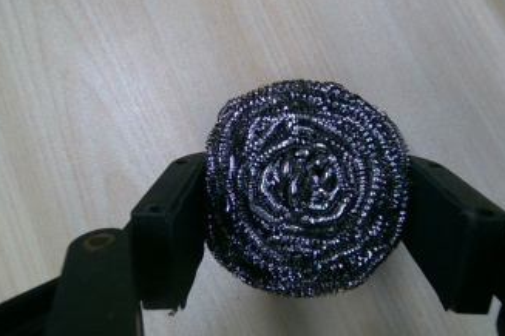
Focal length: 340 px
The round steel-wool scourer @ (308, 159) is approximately 4.5 centimeters in width.
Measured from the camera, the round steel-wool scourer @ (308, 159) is 7.1 centimeters away.
